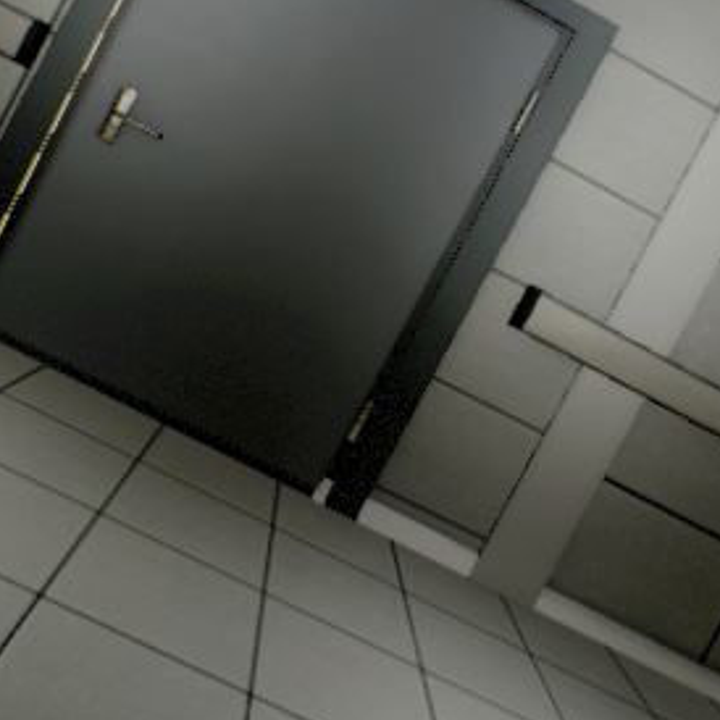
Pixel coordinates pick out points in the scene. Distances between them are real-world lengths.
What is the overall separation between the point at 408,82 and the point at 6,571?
2186 mm

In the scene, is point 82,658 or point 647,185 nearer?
point 82,658

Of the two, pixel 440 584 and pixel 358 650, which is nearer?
pixel 358 650

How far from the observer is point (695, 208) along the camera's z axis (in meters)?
3.28

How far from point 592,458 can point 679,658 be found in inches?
36.6

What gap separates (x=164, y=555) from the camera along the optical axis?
2322mm

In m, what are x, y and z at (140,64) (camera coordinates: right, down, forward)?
(-0.83, -1.13, 3.08)

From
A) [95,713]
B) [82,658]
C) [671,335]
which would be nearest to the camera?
[95,713]

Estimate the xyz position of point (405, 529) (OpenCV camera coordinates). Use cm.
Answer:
(19, 65, 344)

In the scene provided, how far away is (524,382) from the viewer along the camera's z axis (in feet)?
11.1

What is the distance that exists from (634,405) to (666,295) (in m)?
0.46

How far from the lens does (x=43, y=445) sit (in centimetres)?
257

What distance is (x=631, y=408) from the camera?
3404 mm

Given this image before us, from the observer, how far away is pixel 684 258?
3308mm

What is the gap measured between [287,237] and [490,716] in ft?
5.79

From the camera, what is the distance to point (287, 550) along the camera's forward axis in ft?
9.15

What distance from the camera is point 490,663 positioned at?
9.11ft

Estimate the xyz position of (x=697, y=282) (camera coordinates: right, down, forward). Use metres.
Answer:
(1.35, -0.33, 3.33)

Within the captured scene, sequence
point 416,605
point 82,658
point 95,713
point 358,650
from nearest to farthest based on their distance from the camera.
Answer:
point 95,713 < point 82,658 < point 358,650 < point 416,605

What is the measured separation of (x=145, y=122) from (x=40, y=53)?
0.47 m

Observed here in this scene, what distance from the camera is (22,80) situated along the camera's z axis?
10.1 ft

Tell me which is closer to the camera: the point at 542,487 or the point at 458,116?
the point at 458,116

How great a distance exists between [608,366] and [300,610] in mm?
1609
